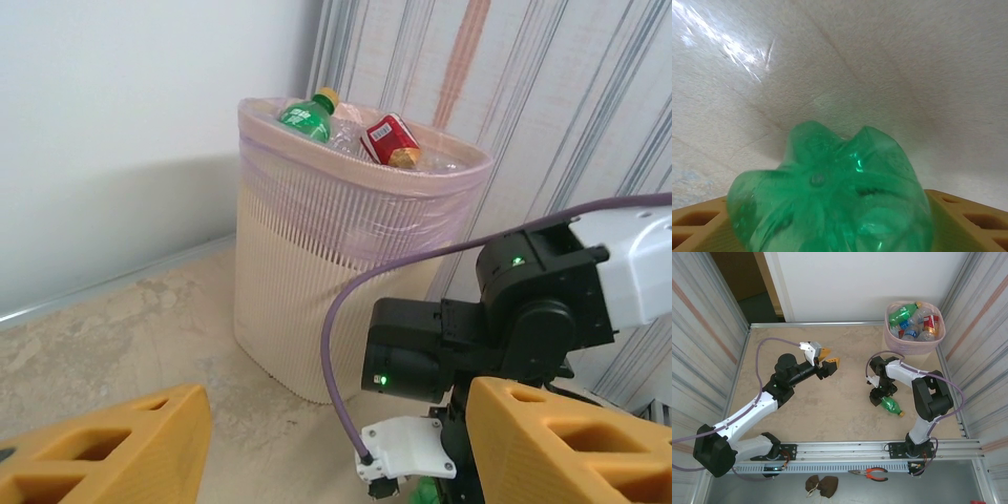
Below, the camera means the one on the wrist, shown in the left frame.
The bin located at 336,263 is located 28.6 centimetres from the end effector's fingertips.
